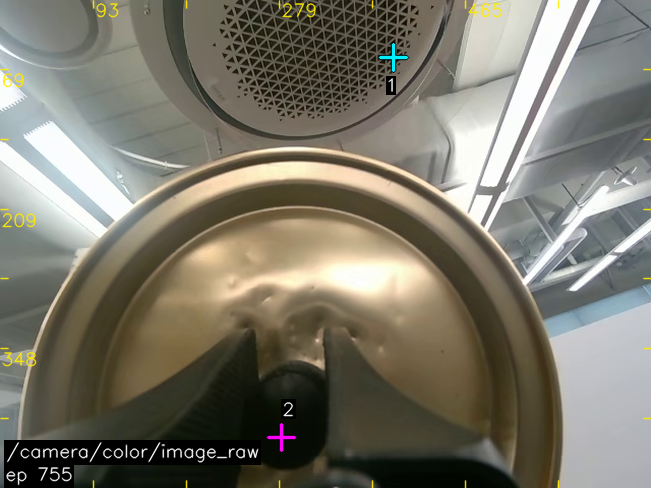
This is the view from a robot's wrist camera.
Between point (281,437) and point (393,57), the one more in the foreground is point (281,437).
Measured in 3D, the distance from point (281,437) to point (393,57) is 122 centimetres.
